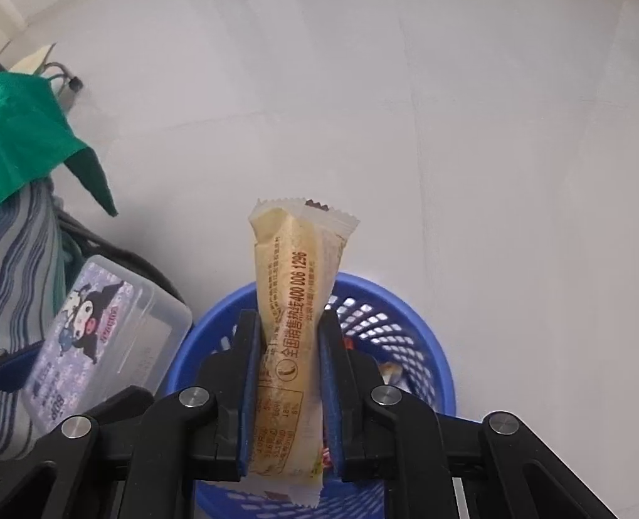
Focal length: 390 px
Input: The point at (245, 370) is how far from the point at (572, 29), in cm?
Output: 116.4 cm
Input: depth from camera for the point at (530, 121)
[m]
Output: 0.660 m
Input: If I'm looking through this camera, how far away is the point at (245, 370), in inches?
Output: 3.6 in
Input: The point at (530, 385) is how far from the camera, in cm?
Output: 48.2 cm
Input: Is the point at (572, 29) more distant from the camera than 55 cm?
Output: yes
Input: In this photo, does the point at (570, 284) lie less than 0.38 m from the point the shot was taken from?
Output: no
